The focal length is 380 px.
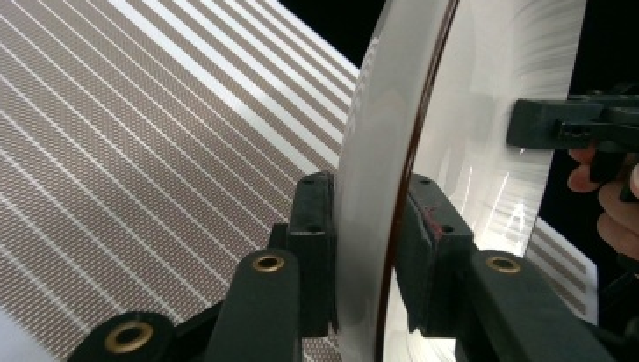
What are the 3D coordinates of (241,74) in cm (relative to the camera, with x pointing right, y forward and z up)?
(-5.5, 26.9, 7.4)

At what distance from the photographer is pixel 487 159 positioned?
0.21 m

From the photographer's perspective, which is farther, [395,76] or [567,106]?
[567,106]

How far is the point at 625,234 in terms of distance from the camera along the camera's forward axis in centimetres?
22.3

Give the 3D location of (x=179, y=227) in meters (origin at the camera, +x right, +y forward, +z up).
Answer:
(-0.067, 0.185, -0.023)

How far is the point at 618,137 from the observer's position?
0.584ft

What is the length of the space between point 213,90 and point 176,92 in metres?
0.02

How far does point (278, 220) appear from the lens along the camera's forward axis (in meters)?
0.21

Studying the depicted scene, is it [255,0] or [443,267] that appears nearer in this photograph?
[443,267]

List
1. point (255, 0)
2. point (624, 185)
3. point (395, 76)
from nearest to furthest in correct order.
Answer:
1. point (395, 76)
2. point (624, 185)
3. point (255, 0)

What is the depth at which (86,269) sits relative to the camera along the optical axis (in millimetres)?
157

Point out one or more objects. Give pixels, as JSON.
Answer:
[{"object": "plate", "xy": [487, 55]}]

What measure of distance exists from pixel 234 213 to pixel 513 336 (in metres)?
0.17

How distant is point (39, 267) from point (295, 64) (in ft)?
0.73

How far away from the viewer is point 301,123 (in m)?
0.27

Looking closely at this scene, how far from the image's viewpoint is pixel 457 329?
7.4 centimetres

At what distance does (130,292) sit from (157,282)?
0.01m

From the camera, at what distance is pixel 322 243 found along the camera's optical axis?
77mm
